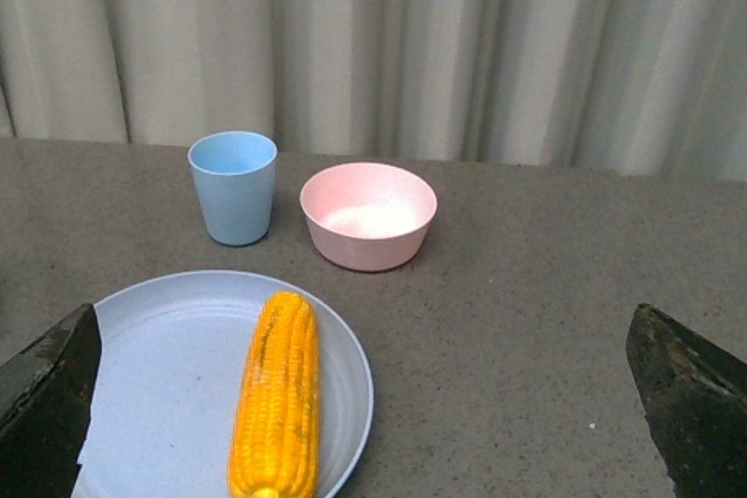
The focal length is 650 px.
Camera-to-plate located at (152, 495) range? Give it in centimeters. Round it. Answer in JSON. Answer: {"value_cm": 36}
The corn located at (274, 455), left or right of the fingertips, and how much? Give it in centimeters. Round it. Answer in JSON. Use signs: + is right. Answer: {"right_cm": -2}
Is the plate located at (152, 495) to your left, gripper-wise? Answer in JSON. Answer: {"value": true}
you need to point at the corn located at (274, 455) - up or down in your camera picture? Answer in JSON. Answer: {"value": "down"}
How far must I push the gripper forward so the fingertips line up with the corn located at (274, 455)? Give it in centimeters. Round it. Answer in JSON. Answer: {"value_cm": 14}
